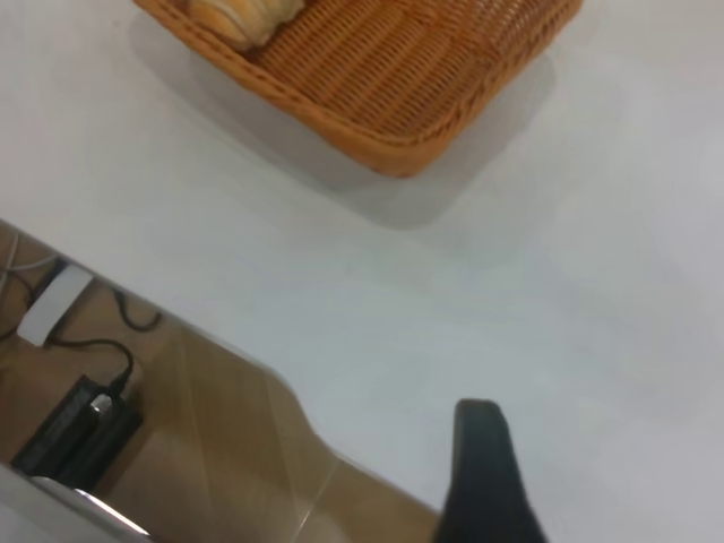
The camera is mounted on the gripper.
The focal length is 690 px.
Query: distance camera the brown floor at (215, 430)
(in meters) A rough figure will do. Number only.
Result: 1.30
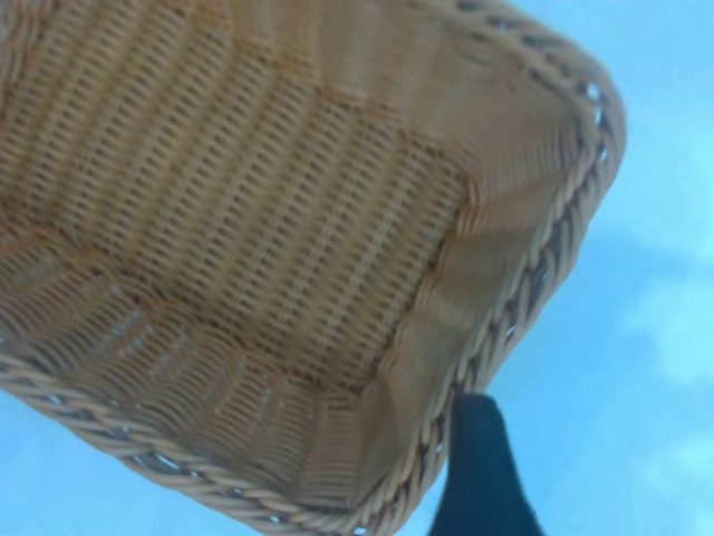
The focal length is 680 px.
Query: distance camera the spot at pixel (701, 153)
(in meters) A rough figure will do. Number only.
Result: 0.32
